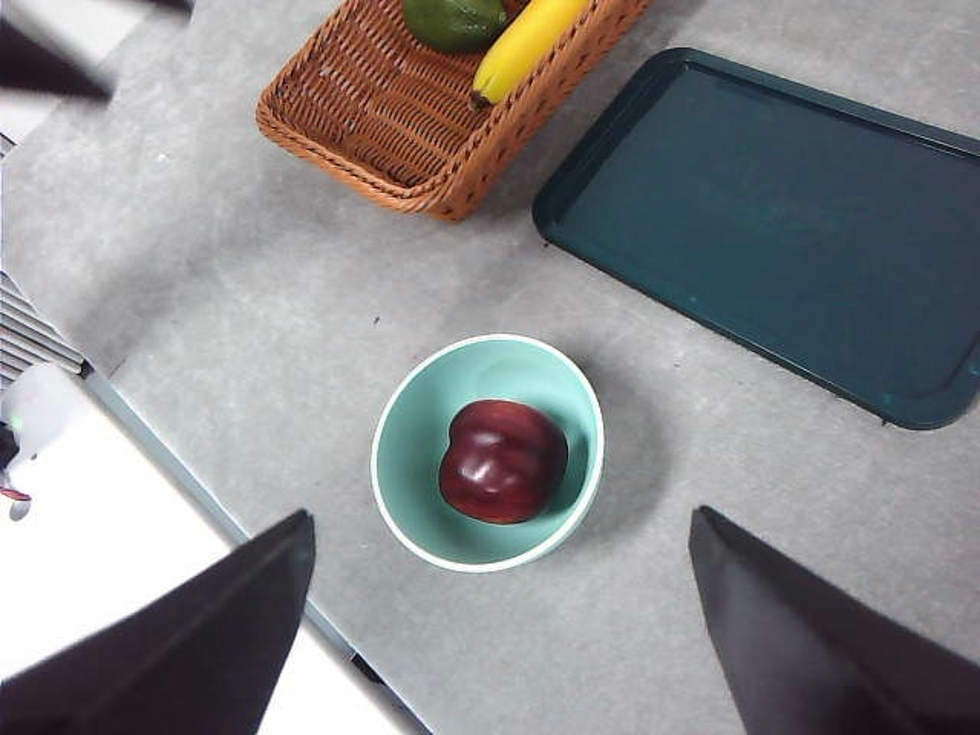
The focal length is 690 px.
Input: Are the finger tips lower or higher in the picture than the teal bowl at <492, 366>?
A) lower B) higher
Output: A) lower
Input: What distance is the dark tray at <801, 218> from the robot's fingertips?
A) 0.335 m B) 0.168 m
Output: A) 0.335 m
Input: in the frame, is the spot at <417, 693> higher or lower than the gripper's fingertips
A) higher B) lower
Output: B) lower
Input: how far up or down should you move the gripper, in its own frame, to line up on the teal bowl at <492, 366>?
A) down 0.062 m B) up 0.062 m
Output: A) down 0.062 m
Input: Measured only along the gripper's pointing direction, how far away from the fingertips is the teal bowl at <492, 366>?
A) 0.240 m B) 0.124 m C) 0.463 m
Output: A) 0.240 m
